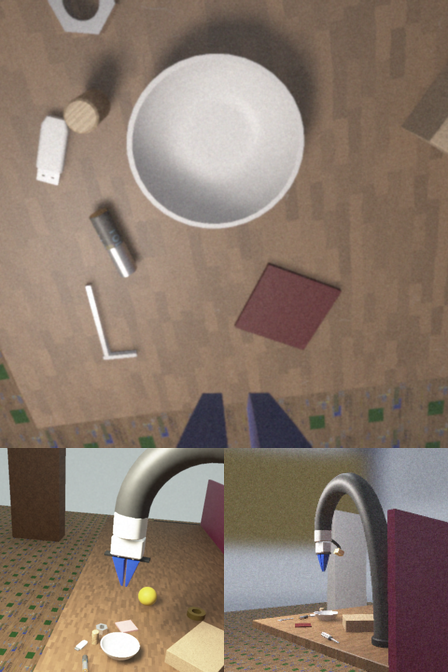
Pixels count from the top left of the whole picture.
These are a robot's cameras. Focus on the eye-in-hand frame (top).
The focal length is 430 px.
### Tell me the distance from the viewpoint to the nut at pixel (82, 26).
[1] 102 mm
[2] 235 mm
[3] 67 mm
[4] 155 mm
2

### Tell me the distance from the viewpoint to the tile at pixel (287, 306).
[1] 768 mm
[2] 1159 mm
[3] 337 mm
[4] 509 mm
3

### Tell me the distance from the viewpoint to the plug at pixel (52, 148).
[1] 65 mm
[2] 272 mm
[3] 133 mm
2

